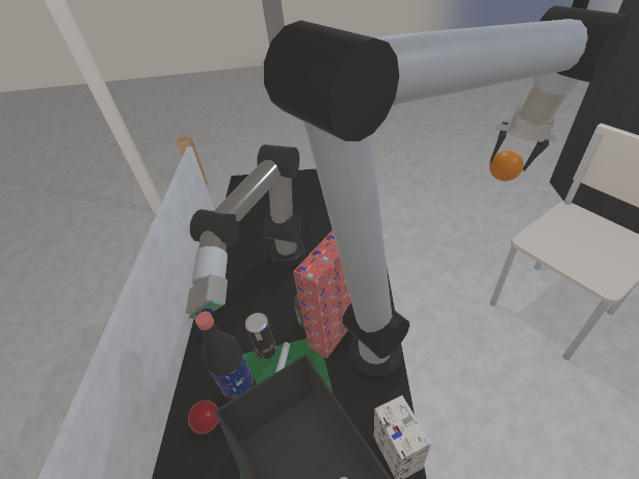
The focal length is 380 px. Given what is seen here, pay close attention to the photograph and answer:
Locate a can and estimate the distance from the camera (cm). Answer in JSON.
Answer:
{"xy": [261, 336], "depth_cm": 88.2}

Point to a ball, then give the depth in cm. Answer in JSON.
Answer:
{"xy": [203, 417], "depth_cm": 80.8}

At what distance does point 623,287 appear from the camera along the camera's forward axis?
4.700 feet

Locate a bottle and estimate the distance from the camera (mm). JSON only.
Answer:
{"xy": [224, 358], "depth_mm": 749}

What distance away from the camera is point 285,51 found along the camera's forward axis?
1.271 ft

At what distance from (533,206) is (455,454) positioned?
1659 millimetres

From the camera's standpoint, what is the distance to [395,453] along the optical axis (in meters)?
0.673

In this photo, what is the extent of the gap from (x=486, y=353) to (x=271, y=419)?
1.291 metres

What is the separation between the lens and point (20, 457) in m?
1.625

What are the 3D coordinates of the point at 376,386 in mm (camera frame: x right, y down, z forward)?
(132, 340, 888)

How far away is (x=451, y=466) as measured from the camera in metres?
1.469

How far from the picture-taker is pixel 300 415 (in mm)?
851

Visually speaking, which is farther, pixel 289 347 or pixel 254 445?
pixel 289 347

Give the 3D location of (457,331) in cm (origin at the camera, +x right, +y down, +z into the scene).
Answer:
(67.5, 45.2, 187.0)

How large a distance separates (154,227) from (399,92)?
93.9 centimetres

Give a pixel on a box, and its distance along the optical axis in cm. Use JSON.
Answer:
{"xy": [400, 437], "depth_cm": 66.7}

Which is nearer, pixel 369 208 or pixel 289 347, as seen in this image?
pixel 369 208

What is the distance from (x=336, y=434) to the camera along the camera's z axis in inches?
32.12

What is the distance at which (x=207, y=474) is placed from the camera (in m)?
0.786

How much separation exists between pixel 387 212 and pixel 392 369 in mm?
1755

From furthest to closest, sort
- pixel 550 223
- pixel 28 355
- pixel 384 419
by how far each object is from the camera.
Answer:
pixel 28 355
pixel 550 223
pixel 384 419
